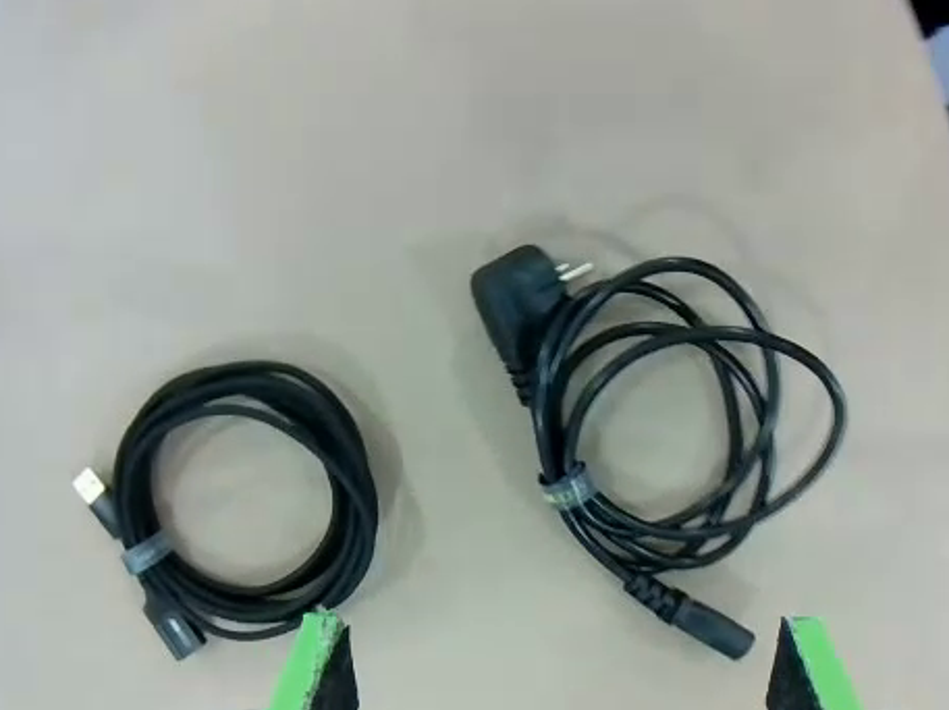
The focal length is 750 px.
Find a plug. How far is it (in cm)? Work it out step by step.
Position in the image: (520, 289)
Opposite edges: (472, 294), (547, 329)
Span in pixels = √((547 - 472)² + (329 - 294)²) = 83 px
Actual span ≈ 3.3 cm
Distance = focal length · actual span / span in pixels = 750 · 3.3 / 83 = 29.8 cm
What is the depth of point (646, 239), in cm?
31.8
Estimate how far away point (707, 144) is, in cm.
31.5
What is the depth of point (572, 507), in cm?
30.6
